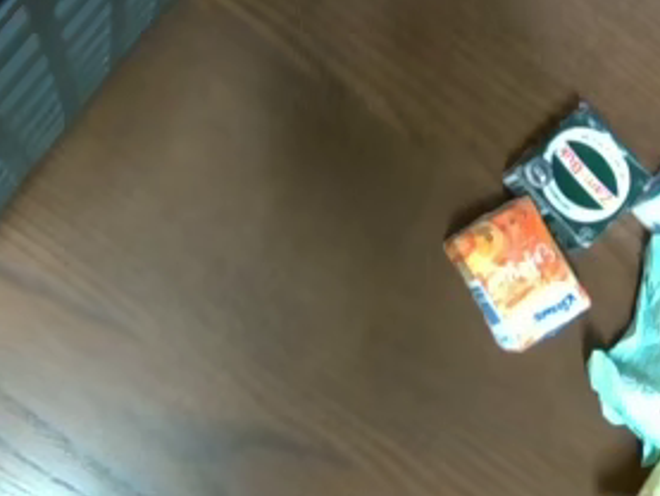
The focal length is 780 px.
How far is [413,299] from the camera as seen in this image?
0.455 meters

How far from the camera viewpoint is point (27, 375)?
16.13 inches

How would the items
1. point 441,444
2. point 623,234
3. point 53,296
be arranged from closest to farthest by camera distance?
point 53,296
point 441,444
point 623,234

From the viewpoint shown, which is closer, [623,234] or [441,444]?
[441,444]

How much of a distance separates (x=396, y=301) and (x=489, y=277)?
0.180ft

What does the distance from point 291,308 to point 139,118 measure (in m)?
0.139

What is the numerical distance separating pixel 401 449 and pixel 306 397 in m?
0.063

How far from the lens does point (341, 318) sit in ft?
1.462

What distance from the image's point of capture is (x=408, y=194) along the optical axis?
461 mm

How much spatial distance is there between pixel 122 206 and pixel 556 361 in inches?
10.60

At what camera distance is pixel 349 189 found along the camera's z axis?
0.455 m

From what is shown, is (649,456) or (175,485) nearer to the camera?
(175,485)

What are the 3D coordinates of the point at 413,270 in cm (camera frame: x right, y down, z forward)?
(4.8, 1.3, 45.7)

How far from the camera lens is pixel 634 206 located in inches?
18.72

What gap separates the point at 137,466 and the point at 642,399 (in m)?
0.284

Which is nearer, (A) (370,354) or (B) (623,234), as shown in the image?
(A) (370,354)

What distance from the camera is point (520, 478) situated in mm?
455

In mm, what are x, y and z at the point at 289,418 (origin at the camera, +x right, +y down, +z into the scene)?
(-23, 95, 434)

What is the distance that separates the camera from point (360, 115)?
46.1 centimetres

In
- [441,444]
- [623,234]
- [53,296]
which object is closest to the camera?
[53,296]

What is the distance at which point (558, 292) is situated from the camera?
438 millimetres

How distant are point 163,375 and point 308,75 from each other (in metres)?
0.193

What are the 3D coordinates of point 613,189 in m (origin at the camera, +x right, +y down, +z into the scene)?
(0.166, -0.034, 0.461)
